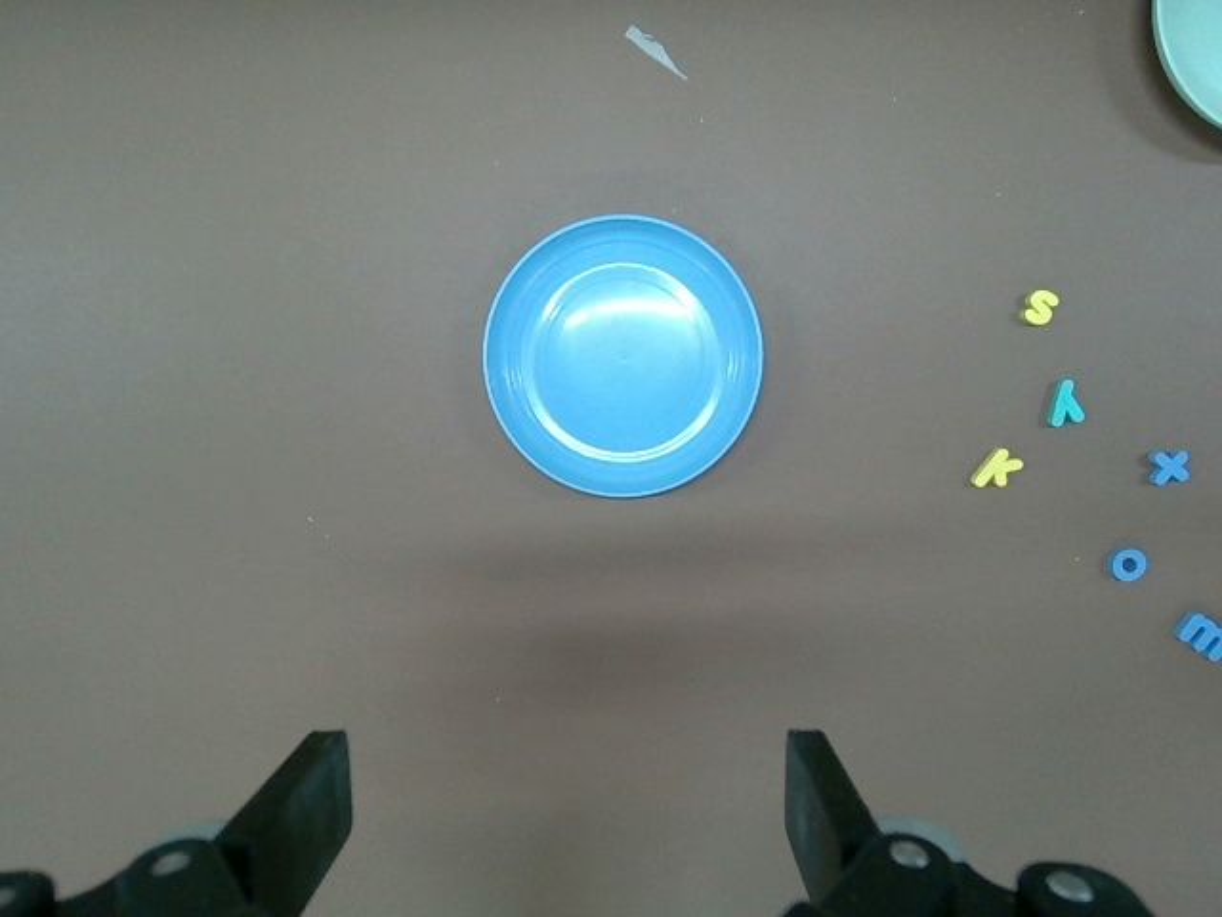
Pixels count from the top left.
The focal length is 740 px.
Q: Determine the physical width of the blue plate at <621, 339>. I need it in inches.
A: roughly 7.7 inches
